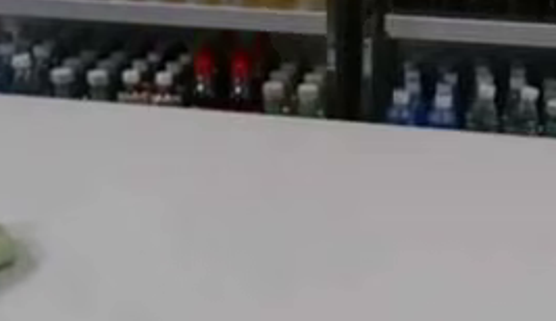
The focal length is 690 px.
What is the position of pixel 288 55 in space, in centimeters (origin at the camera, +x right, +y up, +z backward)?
(2.9, 22.5, -154.2)

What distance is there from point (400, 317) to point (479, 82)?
3.412ft

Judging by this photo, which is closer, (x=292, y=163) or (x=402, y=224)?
(x=402, y=224)

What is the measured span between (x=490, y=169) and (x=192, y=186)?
222 mm

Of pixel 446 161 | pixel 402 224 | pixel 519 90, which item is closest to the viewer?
pixel 402 224

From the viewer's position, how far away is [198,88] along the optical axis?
4.647ft

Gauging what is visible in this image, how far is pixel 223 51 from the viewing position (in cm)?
149.0

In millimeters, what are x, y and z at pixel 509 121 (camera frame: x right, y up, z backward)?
(441, 75, -1277)

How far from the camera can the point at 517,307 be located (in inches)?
14.27

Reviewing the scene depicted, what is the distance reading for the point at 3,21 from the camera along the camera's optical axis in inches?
70.10

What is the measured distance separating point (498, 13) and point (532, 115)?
0.20m

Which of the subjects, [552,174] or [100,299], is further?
[552,174]

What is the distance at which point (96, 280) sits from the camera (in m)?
0.41

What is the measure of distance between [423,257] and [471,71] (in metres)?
1.08

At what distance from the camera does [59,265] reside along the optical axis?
16.84 inches

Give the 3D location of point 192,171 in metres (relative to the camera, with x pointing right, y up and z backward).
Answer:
(-0.060, -0.010, -0.531)

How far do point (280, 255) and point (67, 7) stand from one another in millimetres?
1098

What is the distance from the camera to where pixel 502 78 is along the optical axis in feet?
4.54

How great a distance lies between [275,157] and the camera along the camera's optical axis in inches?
21.56

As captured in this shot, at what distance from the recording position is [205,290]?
394 millimetres

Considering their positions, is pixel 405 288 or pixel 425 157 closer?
pixel 405 288

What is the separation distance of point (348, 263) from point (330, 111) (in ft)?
2.88

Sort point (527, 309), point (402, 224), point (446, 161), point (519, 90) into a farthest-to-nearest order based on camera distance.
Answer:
point (519, 90)
point (446, 161)
point (402, 224)
point (527, 309)
